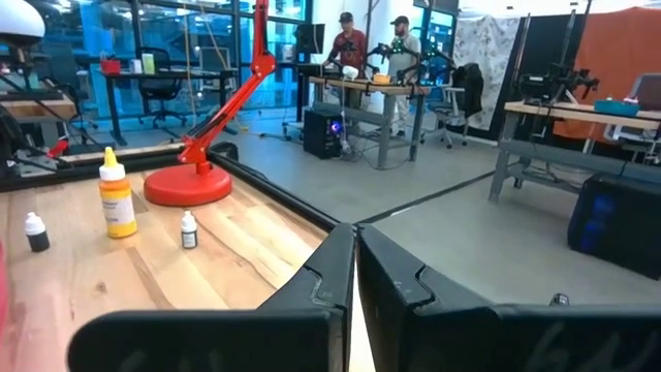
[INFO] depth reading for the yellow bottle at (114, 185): 43 centimeters
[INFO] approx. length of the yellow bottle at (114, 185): 12 centimeters
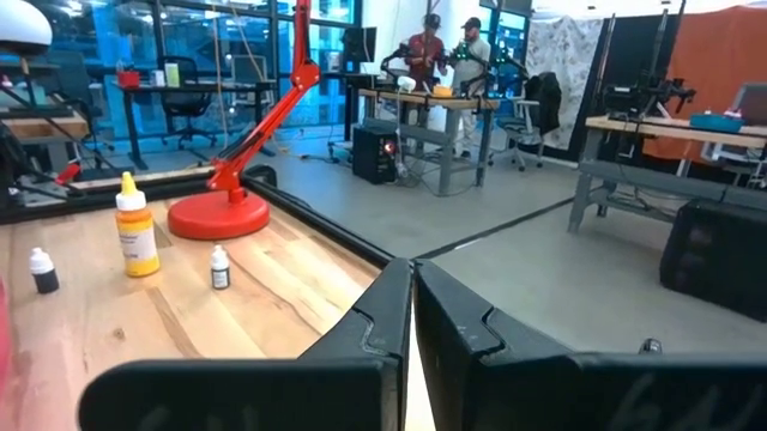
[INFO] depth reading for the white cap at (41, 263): 40 centimeters
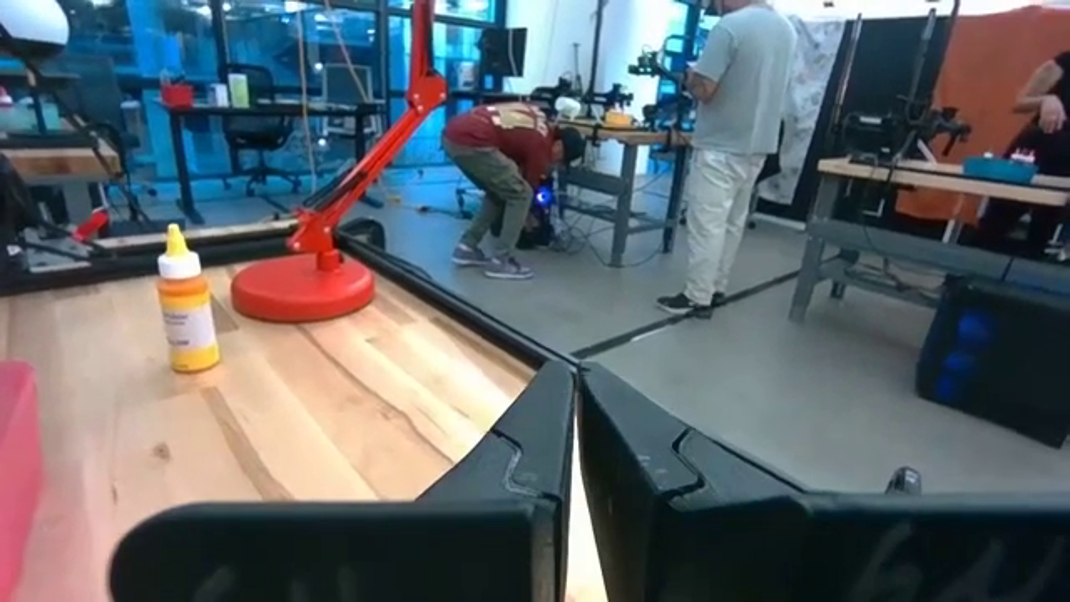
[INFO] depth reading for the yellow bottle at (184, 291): 42 centimeters
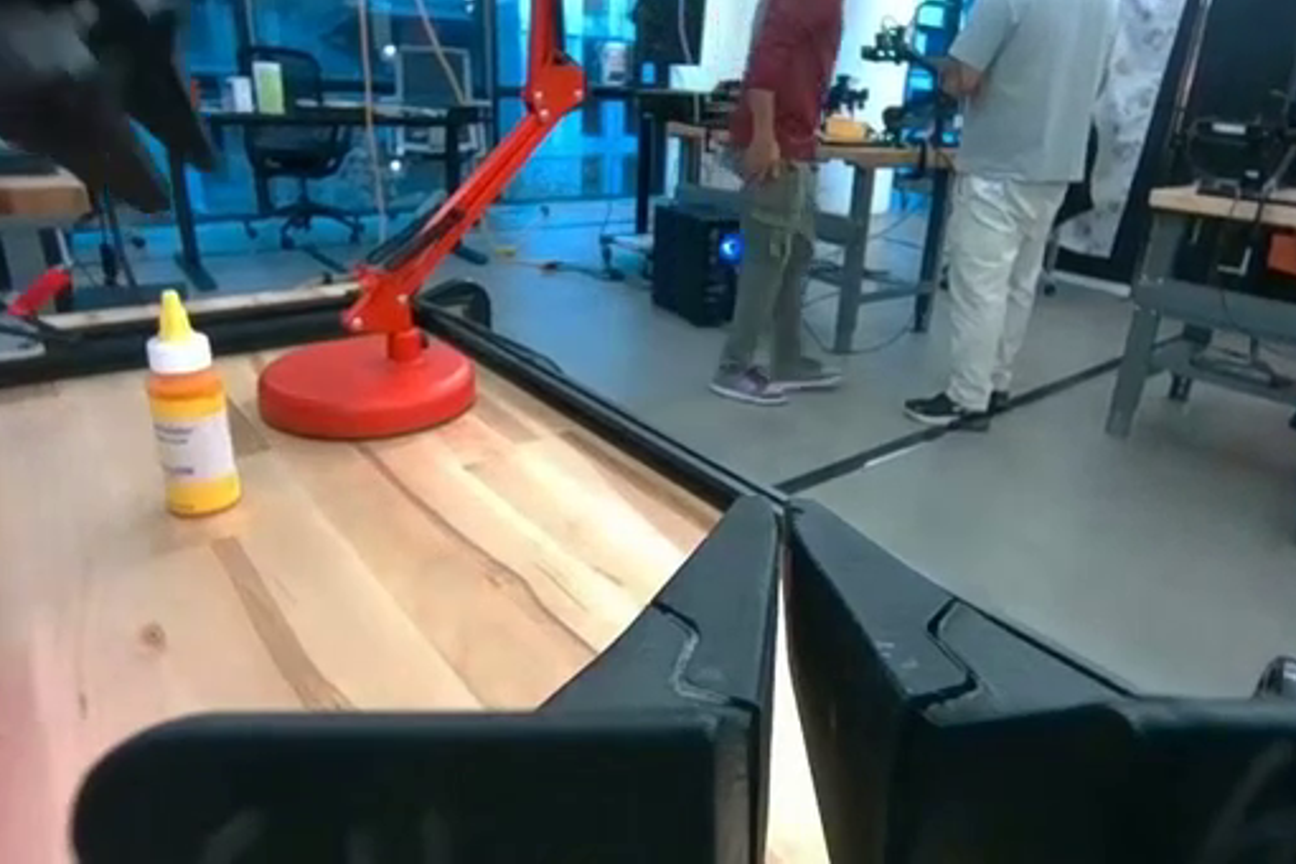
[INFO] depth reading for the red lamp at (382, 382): 58 centimeters
